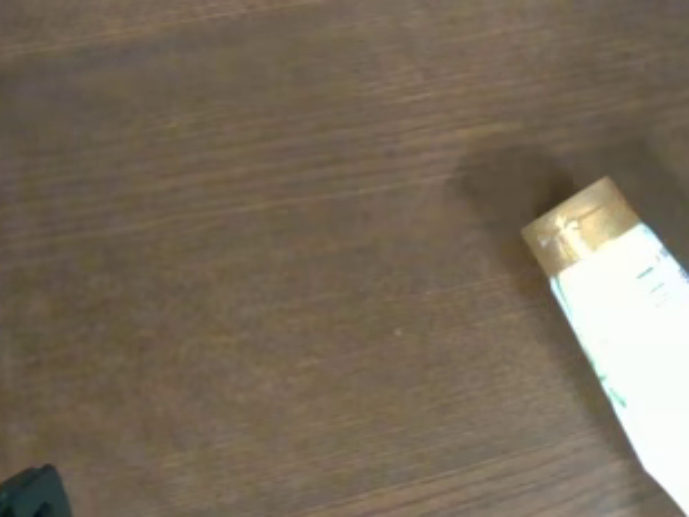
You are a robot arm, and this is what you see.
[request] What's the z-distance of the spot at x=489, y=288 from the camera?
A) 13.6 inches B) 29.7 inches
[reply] A
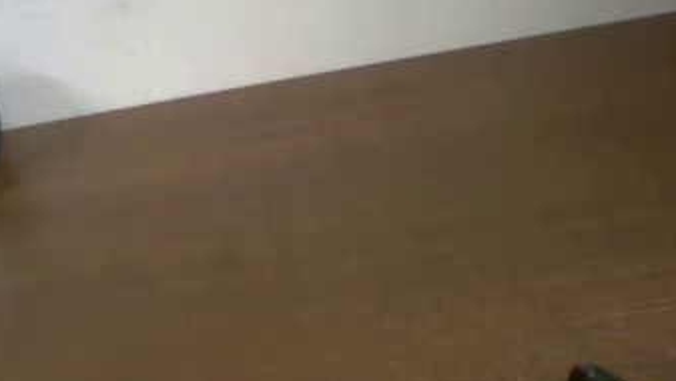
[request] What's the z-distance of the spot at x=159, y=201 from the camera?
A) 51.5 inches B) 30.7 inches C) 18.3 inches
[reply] C
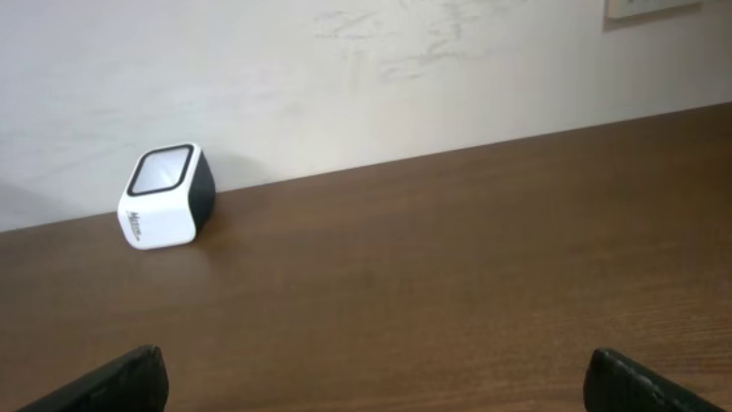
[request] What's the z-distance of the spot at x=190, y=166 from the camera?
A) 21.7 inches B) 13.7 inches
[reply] A
